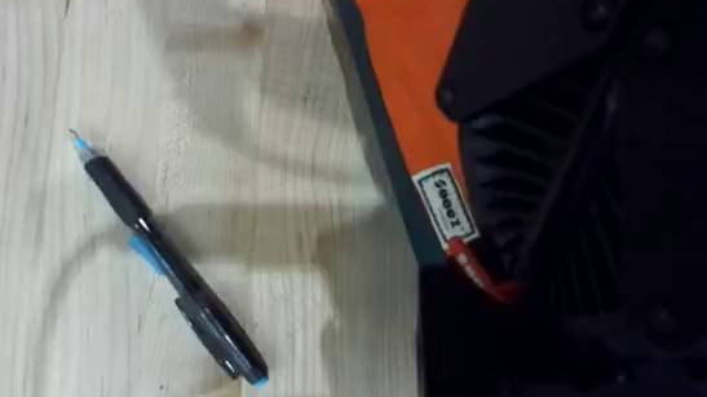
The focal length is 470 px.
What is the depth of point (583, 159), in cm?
13.0
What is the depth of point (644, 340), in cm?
8.9
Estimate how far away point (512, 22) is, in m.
0.129
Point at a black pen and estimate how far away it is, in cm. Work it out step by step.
Pixel: (168, 257)
Opposite edges: (69, 131), (259, 385)
Apparent size = sqrt((259 - 69)^2 + (385 - 131)^2) = 317 px
Real size ≈ 15.0 cm
Distance from the camera = focal length * real size / apparent size = 470 * 15.0 / 317 = 22.2 cm
